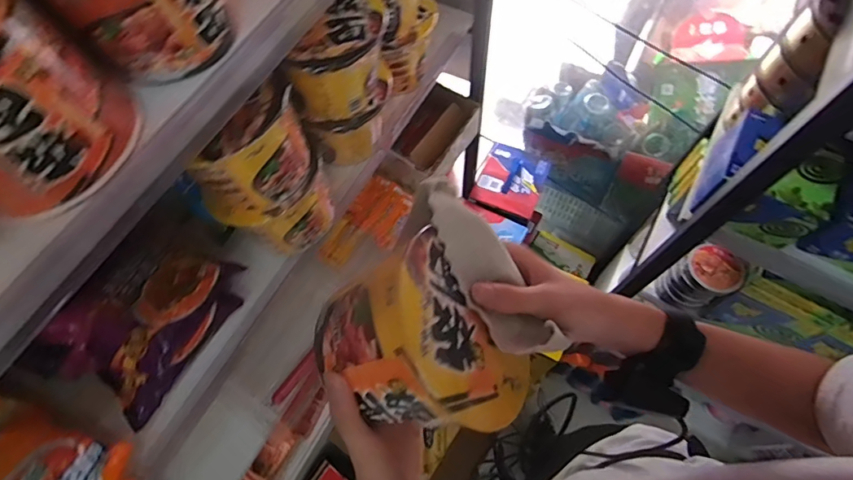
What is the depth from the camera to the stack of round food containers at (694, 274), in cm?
84.4
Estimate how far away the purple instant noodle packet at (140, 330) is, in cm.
56.3
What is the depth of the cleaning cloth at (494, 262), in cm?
35.3
